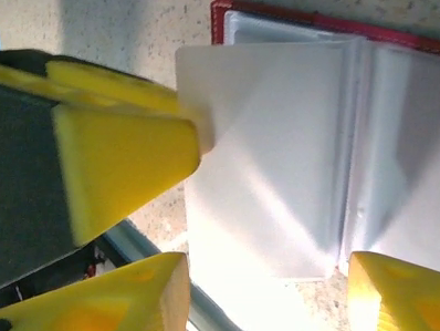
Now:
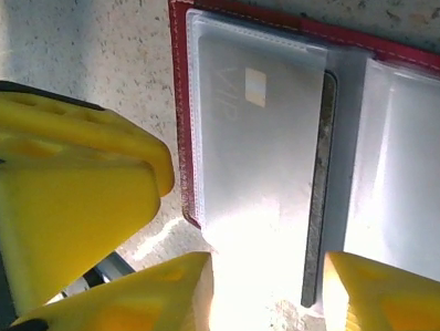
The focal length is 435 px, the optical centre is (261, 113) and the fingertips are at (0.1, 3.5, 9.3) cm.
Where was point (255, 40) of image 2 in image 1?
[280, 31]
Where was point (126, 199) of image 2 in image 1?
[173, 149]
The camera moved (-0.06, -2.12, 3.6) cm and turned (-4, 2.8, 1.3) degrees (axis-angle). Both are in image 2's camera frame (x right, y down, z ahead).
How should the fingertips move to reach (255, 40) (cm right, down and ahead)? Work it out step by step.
Match in image 1: (280, 31)
Lens distortion: small
Corrected for the turn = (280, 31) rotated by (4, -2.8, -1.3) degrees = (257, -1)
Disparity in y = -1 - 40 = -41 px
Pixels from centre = -1 - 113 = -114 px
Depth = (focal length * move down - pixels from centre * move ahead) / disparity = (435 * (-2.12) - (-114) * 3.6) / (-41) = (-922.2 - (-410.4)) / (-41) = -511.8 / (-41) = 12.5 cm
Right of the camera = (x - centre x) * depth / focal length = (255 - 261) * 12.5 / 435 = -0.2 cm
Down from the camera = (y - centre y) * depth / focal length = (40 - 113) * 12.5 / 435 = -2.1 cm
From the fingertips = (right, down, depth) - fingertips = (-0.2, -2.1, 12.5) - (0.1, 3.5, 9.3) = (-0.3, -5.6, 3.2) cm
Is that point where the fingertips would close? no
